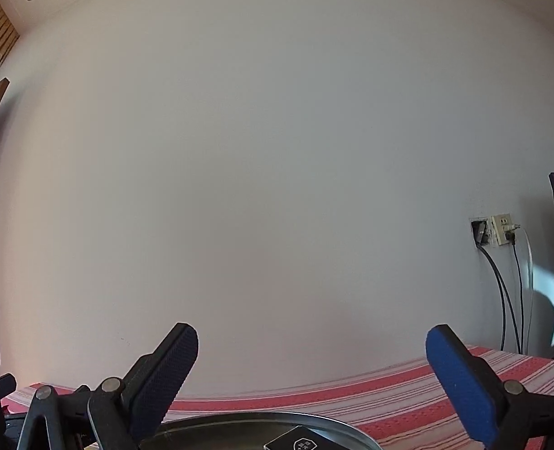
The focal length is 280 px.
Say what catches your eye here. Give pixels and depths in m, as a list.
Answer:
- basin [371, 445]: 0.161 m

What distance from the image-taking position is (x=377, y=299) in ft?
1.78

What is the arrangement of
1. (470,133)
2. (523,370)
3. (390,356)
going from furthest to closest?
(470,133) → (390,356) → (523,370)

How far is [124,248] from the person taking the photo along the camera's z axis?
56.5 centimetres

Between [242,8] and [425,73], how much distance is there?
63.4cm

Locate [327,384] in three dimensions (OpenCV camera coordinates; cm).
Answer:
(9.4, 32.2, 48.9)

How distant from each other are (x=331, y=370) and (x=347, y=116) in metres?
0.59

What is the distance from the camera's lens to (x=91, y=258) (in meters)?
0.56

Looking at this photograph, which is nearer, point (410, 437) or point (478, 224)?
point (410, 437)

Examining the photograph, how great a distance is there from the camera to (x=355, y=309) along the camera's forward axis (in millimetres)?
538

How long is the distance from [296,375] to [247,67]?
0.76m

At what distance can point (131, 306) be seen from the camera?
1.761 feet

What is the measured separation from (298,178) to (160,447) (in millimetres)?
546

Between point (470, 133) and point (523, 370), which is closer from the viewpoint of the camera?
point (523, 370)

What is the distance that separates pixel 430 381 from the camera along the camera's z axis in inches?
14.67

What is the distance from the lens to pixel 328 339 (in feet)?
1.72

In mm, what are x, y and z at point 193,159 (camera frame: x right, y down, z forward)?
(-194, -151, 609)

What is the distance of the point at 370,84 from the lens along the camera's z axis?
0.66 metres
